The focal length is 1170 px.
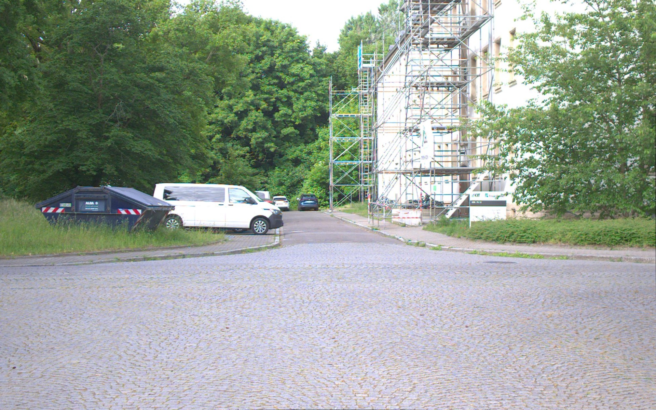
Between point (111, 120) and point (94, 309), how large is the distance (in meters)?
47.9

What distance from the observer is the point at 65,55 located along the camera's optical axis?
2405 inches

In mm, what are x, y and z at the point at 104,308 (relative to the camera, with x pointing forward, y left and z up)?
(15270, 2886, -1388)

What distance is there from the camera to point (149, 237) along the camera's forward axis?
31.6m

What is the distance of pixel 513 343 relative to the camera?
11.7 meters

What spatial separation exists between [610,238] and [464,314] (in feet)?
56.0

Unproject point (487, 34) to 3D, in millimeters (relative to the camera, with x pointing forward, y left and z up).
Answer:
(53146, -7341, 7488)

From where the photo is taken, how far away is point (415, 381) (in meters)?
9.29

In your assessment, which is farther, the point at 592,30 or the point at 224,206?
the point at 224,206

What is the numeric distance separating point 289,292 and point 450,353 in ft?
21.1

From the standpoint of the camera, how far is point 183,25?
69.4 m

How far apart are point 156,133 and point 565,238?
35966 millimetres

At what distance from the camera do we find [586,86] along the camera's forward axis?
3316cm

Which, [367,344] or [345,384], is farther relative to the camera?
[367,344]

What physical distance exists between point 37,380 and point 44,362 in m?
0.96

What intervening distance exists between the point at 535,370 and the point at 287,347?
103 inches

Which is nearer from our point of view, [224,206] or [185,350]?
[185,350]

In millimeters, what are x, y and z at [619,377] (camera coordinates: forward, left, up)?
(9704, -2436, -1451)

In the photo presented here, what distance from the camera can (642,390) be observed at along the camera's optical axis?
9105mm

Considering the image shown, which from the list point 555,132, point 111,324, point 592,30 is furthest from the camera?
point 592,30

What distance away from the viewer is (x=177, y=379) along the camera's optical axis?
9352mm

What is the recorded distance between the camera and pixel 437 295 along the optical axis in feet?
55.3

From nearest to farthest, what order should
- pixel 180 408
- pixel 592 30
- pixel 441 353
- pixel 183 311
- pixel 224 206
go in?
pixel 180 408
pixel 441 353
pixel 183 311
pixel 592 30
pixel 224 206
